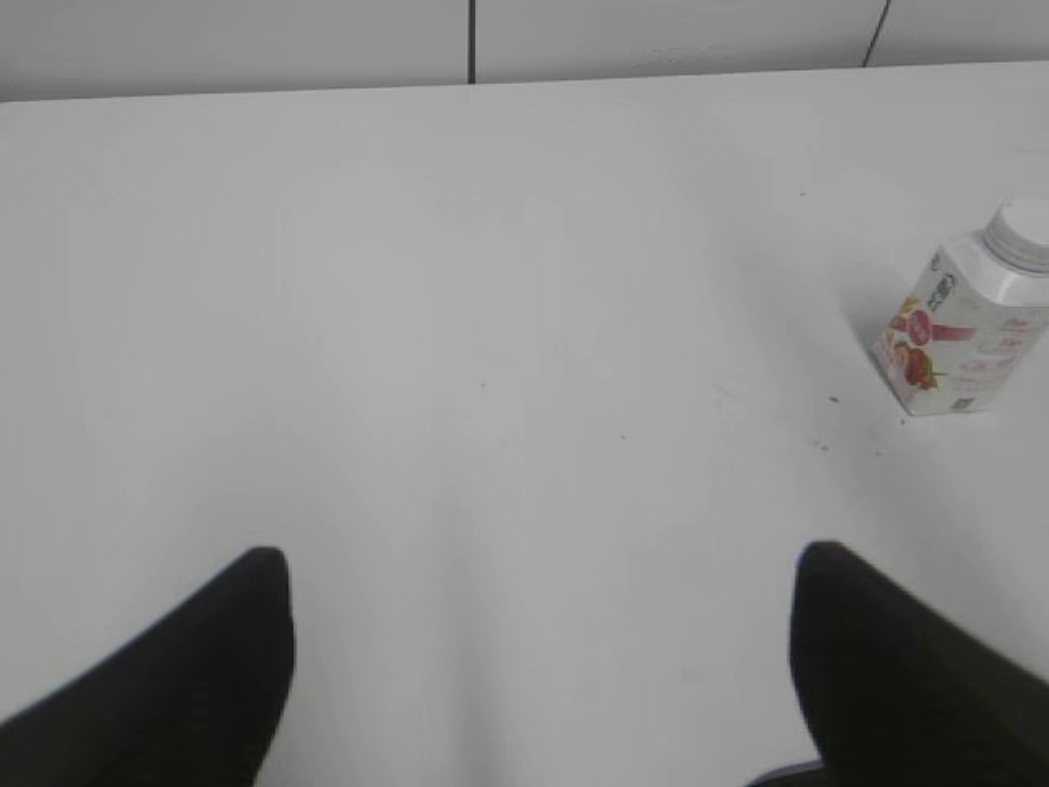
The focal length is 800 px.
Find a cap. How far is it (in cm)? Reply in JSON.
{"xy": [1018, 235], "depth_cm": 35.8}
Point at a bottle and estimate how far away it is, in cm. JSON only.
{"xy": [959, 335], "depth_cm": 38.8}
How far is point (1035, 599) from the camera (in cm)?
36.8
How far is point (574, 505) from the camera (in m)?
0.392
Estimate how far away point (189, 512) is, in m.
0.381
